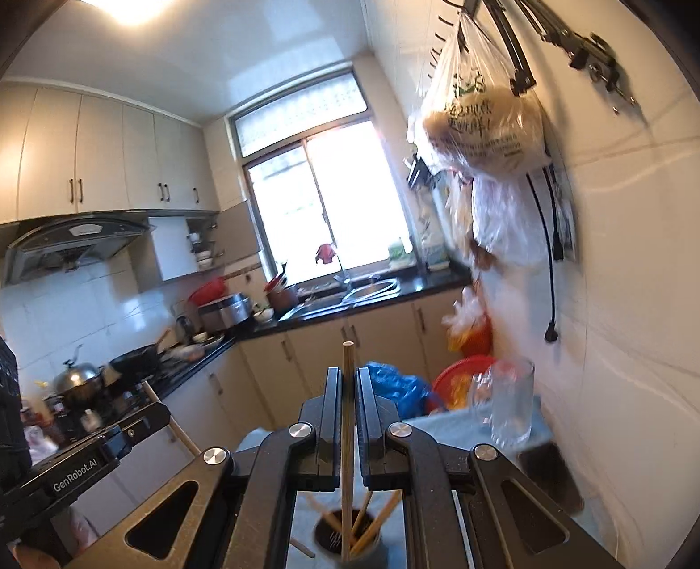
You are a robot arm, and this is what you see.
When you look at this picture and think about how far things are from the camera, which would you say is nearer, pixel (265, 395) or the dark phone located at (550, 469)?
The dark phone located at (550, 469).

What's the camera depth reading for pixel (130, 175)? Round it.
~112 cm.

From the camera, how far is pixel (523, 444)? Round it.
~35 cm.

Less than 40 cm between the lens and pixel (165, 454)? (yes/no)
No.

How far away does pixel (349, 387) sit from the point where this was shot? Round it.
~12 cm.

Who's closer to the camera, pixel (324, 78) or pixel (431, 113)?
Pixel (431, 113).

dist the dark phone located at (550, 469) to pixel (324, 78)? Round it.
~263 cm.

